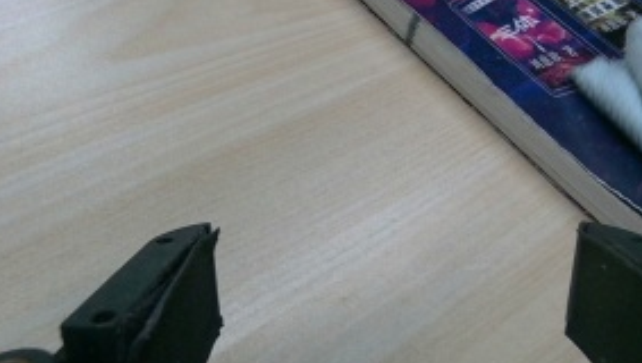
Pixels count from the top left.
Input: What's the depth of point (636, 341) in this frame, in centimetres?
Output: 6.9
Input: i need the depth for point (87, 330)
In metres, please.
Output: 0.061
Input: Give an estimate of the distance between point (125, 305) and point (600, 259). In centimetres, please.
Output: 7.4
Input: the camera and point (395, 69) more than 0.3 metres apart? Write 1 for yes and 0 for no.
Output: 0
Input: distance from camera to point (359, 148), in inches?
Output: 6.4
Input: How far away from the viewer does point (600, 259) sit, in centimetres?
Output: 7.9
